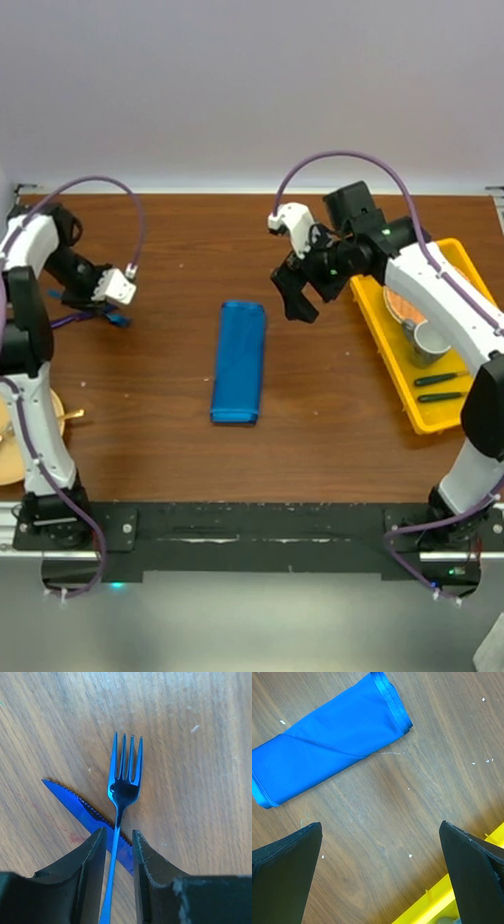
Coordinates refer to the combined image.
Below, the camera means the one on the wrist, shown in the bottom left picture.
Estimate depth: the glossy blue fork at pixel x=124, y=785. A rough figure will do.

about 15 centimetres

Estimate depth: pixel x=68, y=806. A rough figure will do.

about 16 centimetres

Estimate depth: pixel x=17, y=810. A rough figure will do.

about 17 centimetres

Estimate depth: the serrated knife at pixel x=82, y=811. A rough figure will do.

about 16 centimetres

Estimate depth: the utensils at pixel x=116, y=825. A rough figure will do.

about 16 centimetres

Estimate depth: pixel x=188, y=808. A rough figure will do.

about 16 centimetres

